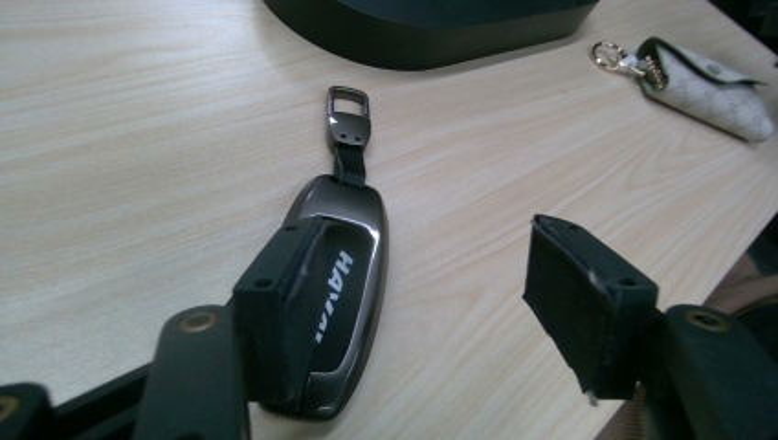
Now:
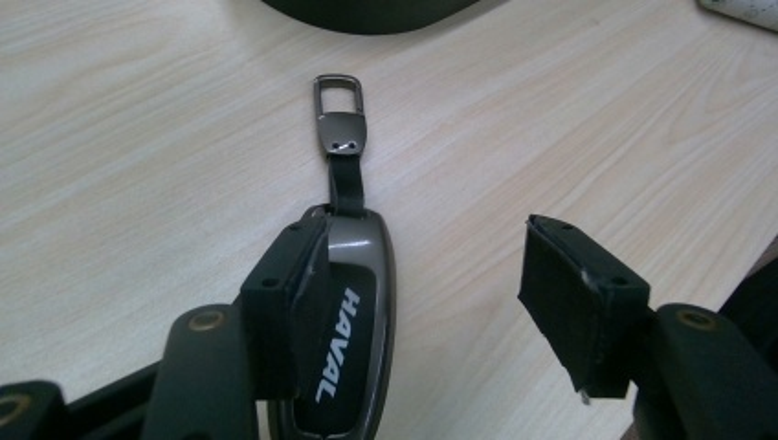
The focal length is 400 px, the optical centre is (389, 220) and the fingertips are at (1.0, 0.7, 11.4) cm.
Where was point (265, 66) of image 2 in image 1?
[287, 74]
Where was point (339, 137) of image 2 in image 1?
[346, 130]
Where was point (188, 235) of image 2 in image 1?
[198, 189]
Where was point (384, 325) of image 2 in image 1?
[374, 285]
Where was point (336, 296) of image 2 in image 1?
[330, 258]
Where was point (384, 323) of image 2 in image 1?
[374, 284]
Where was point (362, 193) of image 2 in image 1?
[364, 173]
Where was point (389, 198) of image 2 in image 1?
[385, 190]
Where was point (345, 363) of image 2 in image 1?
[334, 314]
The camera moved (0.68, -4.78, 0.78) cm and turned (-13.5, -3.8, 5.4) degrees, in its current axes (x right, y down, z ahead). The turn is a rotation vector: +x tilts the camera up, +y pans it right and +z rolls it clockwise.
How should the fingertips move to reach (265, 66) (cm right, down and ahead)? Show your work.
In image 1: (287, 74)
Lens distortion: small
With the camera's turn undone = (287, 74) rotated by (13.5, 3.8, -5.4) degrees = (285, -31)
Parallax in y = -31 − 66 = -97 px
Pixels from centre = -31 − 220 = -251 px
Depth = (focal length × move down − pixels from centre × move ahead) ÷ parallax = (400 × (-4.78) − (-251) × 0.78) ÷ (-97) = (-1912 − (-195.78)) ÷ (-97) = -1716.22 ÷ (-97) = 17.7 cm
Right of the camera = (x − centre x) × depth ÷ focal length = (265 − 389) × 17.7 ÷ 400 = -5.5 cm
Down from the camera = (y − centre y) × depth ÷ focal length = (66 − 220) × 17.7 ÷ 400 = -6.8 cm
From the fingertips = (right, down, depth) − fingertips = (-5.5, -6.8, 17.7) − (1.0, 0.7, 11.4) = (-6.5, -7.5, 6.3) cm
Between the fingers? no
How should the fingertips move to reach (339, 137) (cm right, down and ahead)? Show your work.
In image 1: (346, 130)
Lens distortion: small
With the camera's turn undone = (346, 130) rotated by (13.5, 3.8, -5.4) degrees = (357, 28)
Parallax in y = 28 − 137 = -109 px
Pixels from centre = 28 − 220 = -192 px
Depth = (focal length × move down − pixels from centre × move ahead) ÷ parallax = (400 × (-4.78) − (-192) × 0.78) ÷ (-109) = (-1912 − (-149.76)) ÷ (-109) = -1762.24 ÷ (-109) = 16.2 cm
Right of the camera = (x − centre x) × depth ÷ focal length = (339 − 389) × 16.2 ÷ 400 = -2.0 cm
Down from the camera = (y − centre y) × depth ÷ focal length = (137 − 220) × 16.2 ÷ 400 = -3.4 cm
From the fingertips = (right, down, depth) − fingertips = (-2.0, -3.4, 16.2) − (1.0, 0.7, 11.4) = (-3.0, -4.1, 4.8) cm
Between the fingers? no
